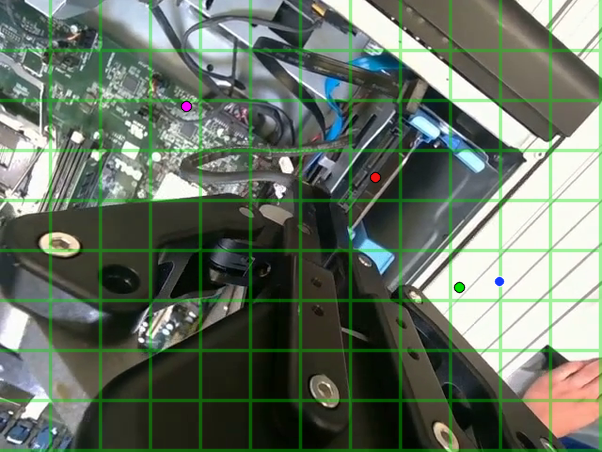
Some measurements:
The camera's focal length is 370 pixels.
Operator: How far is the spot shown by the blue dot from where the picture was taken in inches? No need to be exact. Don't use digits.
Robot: Sixteen inches.
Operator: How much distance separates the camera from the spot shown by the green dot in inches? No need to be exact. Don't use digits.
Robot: Sixteen inches.
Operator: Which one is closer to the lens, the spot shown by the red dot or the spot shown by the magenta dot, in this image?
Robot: The spot shown by the red dot.
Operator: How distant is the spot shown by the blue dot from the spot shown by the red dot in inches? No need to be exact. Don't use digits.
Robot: Eleven inches.
